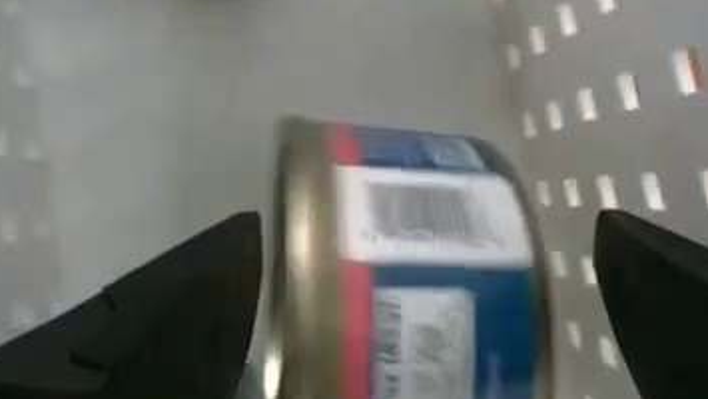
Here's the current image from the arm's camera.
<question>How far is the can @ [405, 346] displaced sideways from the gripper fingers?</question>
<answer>0.2 inches to the left</answer>
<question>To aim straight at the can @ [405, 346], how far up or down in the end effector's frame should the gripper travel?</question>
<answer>0.4 inches down</answer>
